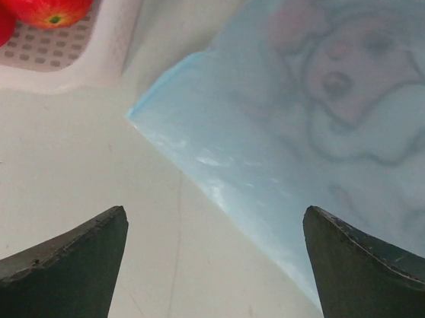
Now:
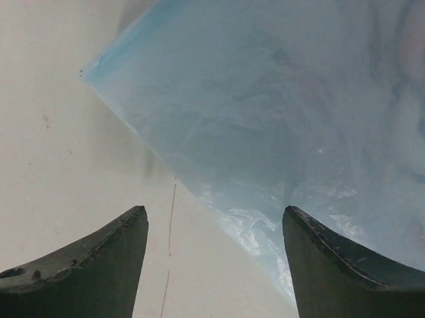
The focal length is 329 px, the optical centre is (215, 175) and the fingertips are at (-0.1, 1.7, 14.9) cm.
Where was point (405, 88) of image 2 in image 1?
[315, 105]
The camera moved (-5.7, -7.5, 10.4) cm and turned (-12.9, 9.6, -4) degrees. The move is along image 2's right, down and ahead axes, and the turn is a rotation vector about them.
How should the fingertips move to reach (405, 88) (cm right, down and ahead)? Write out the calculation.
Match in image 1: (315, 105)
Lens distortion: small
With the camera's turn undone = (315, 105) rotated by (12.9, -9.6, 4) degrees = (269, 32)
Parallax in x = 269 - 405 = -136 px
Pixels from centre = 269 - 215 = 54 px
Depth = (focal length * move right - pixels from centre * move ahead) / parallax = (329 * (-5.7) - 54 * 10.4) / (-136) = (-1875.3 - 561.6) / (-136) = -2436.9 / (-136) = 17.9 cm
Right of the camera = (x - centre x) * depth / focal length = (405 - 215) * 17.9 / 329 = 10.3 cm
Down from the camera = (y - centre y) * depth / focal length = (88 - 175) * 17.9 / 329 = -4.7 cm
Offset = (right, down, depth) - fingertips = (10.3, -4.7, 17.9) - (-0.1, 1.7, 14.9) = (10.4, -6.4, 3.0) cm
Between the fingers? no
